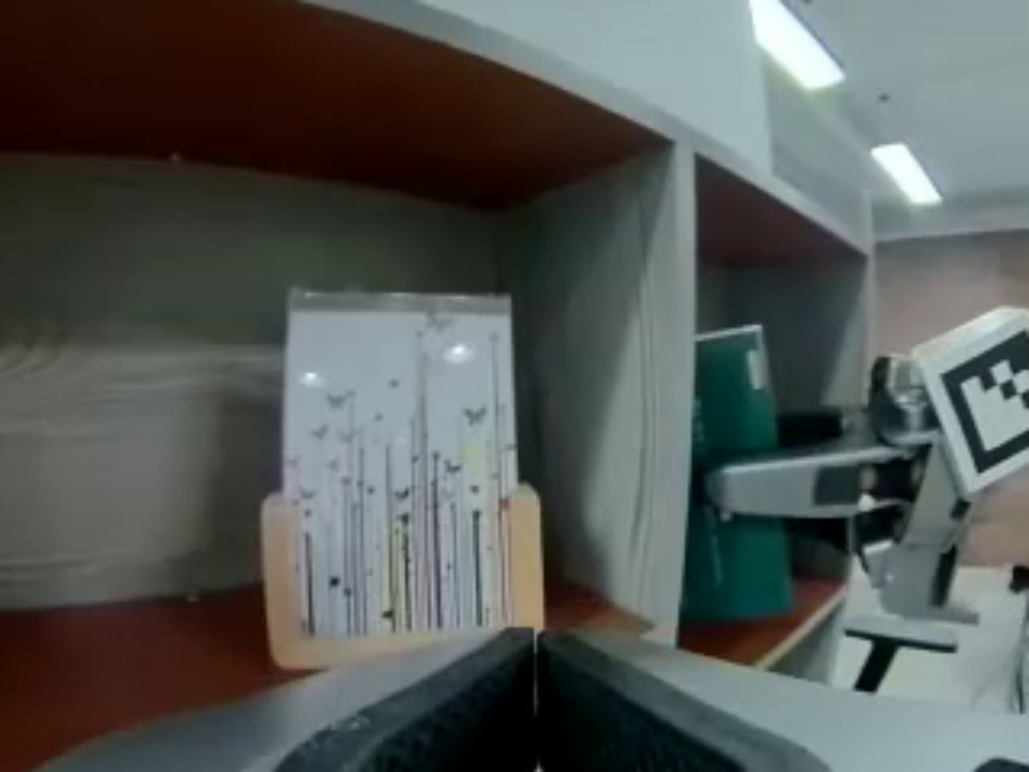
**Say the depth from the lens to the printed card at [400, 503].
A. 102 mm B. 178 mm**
B.

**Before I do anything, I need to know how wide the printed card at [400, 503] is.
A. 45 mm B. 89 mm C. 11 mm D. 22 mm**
B.

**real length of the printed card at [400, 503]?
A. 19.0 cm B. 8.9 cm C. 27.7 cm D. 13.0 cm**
D.

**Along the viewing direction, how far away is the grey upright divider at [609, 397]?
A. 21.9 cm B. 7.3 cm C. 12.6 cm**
A.

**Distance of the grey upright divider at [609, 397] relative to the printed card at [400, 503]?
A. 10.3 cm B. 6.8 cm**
A.

